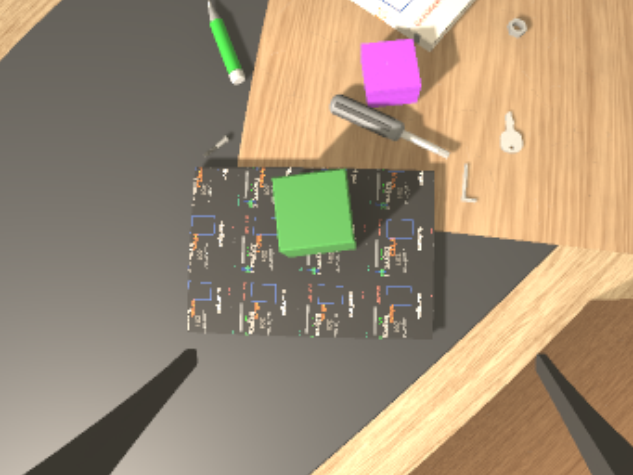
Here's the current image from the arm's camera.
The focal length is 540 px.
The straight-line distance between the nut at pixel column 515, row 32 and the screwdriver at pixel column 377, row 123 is 16 centimetres.
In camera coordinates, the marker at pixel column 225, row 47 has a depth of 47 centimetres.
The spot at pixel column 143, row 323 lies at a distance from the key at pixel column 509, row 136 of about 36 centimetres.
